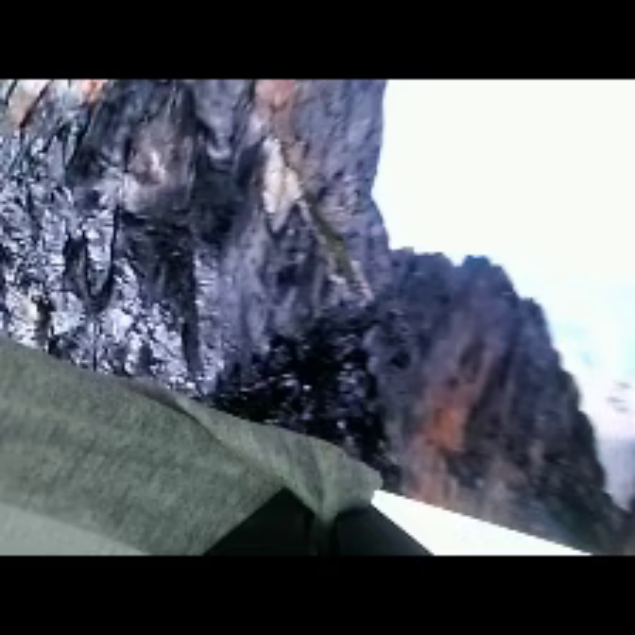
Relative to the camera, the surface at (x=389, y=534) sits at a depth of 0.151 m.
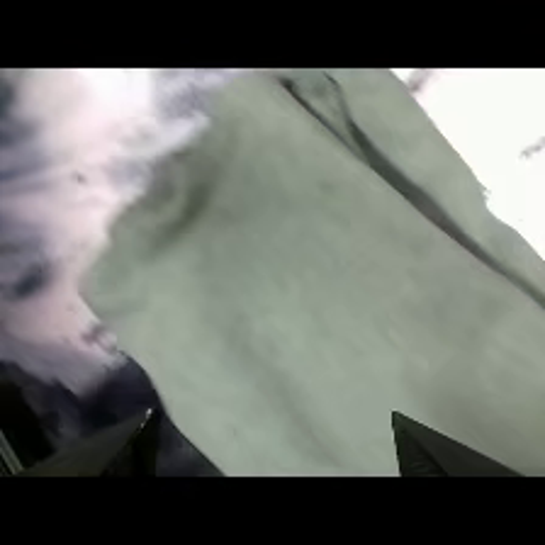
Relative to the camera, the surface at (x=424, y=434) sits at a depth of 0.169 m.
